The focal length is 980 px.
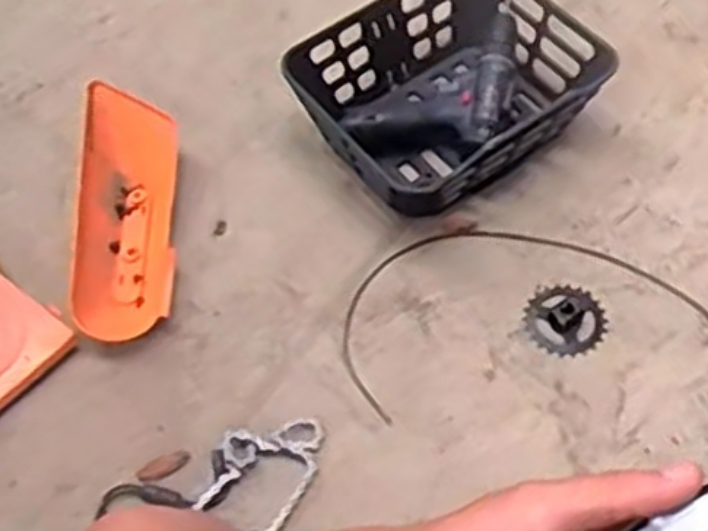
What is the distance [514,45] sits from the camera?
1.177 m

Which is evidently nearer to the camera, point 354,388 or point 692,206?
point 354,388

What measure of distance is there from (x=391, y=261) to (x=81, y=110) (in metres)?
0.426

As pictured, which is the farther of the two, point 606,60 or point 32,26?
point 32,26

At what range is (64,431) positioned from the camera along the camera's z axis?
1.012 metres

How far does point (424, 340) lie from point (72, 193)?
1.502 ft

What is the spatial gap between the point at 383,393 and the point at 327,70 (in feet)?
1.337

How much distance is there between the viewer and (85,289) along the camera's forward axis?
3.605 feet

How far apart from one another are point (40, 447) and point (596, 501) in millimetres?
776

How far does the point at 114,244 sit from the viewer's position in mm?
1118

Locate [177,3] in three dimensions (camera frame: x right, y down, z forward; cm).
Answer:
(-24.2, -35.9, 134.7)

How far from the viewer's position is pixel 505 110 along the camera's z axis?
1.144 m

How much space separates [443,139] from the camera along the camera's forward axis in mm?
1166

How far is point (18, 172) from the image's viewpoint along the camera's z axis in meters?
1.193

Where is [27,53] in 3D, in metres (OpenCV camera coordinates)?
(-0.432, -0.281, 1.303)

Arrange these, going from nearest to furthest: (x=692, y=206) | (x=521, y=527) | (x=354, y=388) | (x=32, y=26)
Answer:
(x=521, y=527) → (x=354, y=388) → (x=692, y=206) → (x=32, y=26)

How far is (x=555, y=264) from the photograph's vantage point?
1.094m

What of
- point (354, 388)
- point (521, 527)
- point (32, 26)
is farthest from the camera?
point (32, 26)

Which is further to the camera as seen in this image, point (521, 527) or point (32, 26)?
point (32, 26)

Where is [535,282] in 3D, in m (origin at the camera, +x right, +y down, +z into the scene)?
(0.200, 0.019, 1.080)

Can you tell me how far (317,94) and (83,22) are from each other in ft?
1.238

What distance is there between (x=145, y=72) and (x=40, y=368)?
1.427 feet

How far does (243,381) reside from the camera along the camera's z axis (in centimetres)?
103.5
